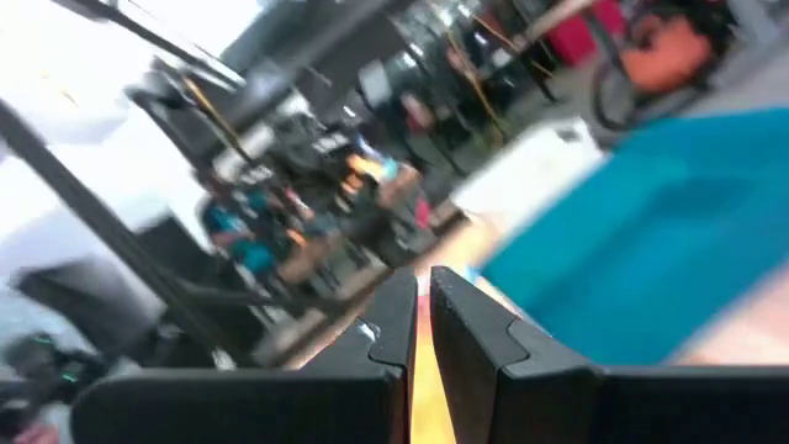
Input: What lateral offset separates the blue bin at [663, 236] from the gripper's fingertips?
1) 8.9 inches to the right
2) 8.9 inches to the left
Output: 1) 8.9 inches to the right
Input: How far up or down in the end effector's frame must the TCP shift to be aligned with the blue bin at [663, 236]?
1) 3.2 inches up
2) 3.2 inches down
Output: 2) 3.2 inches down
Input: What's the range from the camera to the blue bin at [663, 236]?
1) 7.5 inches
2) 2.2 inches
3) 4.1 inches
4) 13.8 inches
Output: 4) 13.8 inches
